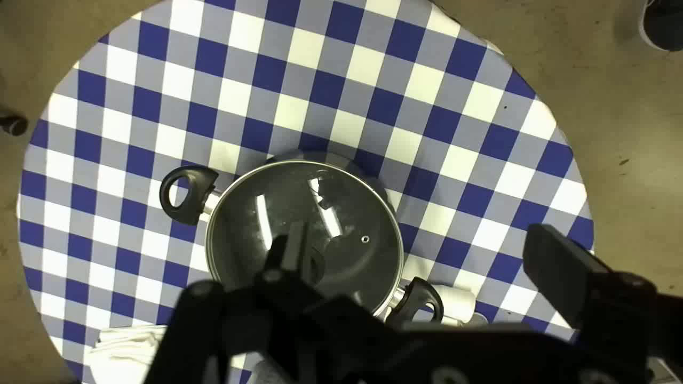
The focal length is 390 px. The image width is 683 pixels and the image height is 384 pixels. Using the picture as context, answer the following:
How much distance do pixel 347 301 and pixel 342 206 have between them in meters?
0.461

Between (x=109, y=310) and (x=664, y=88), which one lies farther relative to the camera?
(x=664, y=88)

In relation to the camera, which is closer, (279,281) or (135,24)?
(279,281)

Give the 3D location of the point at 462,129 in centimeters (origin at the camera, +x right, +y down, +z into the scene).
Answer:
(16.2, -8.6, 52.5)

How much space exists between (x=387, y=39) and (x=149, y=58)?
324mm

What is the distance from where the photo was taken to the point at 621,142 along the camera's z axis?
45.38 inches

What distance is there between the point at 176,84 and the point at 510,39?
0.929 meters

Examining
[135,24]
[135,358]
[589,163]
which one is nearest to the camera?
[135,24]

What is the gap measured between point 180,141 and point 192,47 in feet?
0.433

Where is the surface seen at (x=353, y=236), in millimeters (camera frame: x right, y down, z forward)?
(17, 62, 567)

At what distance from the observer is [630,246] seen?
4.029 ft

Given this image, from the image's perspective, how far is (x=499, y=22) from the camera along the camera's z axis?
1.077m

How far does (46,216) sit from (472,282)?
0.680 meters

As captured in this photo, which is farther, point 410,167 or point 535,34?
point 535,34

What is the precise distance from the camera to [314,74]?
1.694 ft

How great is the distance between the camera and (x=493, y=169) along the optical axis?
1.769 ft

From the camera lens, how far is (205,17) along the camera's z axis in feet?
1.673

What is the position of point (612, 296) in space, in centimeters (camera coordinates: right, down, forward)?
(7.3, 2.8, 10.7)

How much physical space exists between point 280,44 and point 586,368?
0.506 meters

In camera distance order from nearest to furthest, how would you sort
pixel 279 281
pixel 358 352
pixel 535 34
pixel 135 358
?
pixel 358 352
pixel 279 281
pixel 135 358
pixel 535 34

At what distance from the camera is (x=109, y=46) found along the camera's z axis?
0.534 metres

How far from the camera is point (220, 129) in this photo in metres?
0.557

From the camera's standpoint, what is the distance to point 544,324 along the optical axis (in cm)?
60.5
